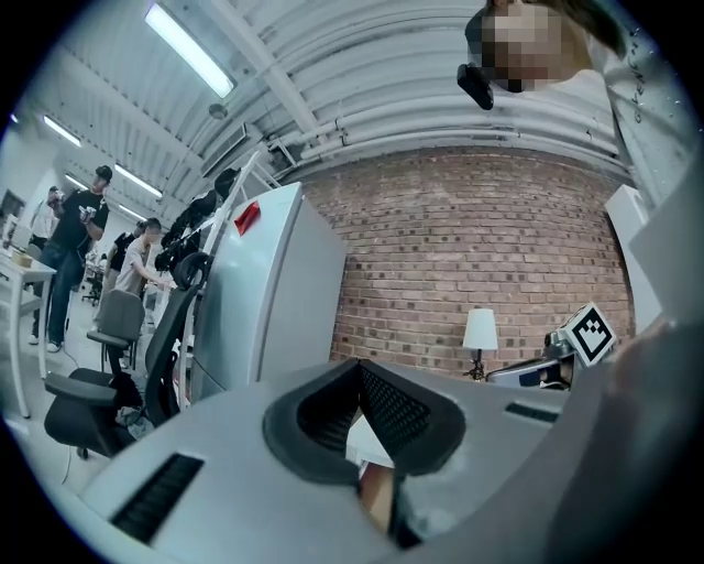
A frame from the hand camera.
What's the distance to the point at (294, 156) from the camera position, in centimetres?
145.7
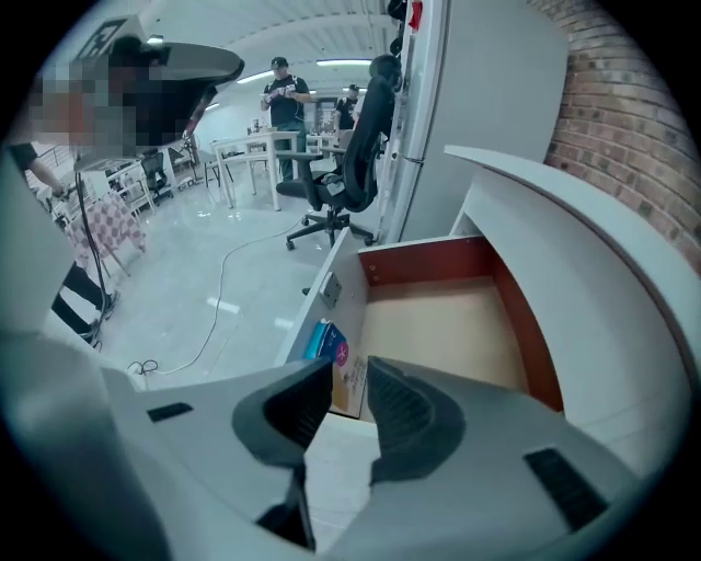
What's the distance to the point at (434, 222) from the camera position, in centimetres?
61.4
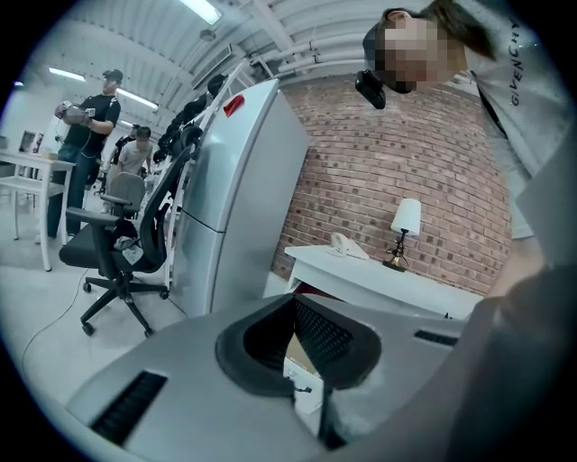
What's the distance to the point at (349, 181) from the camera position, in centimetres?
87.1
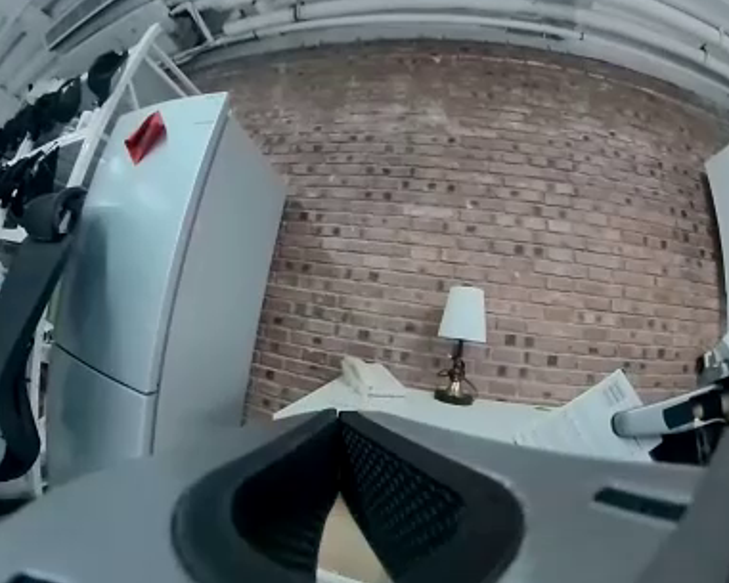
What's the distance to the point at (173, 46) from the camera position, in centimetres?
130.0
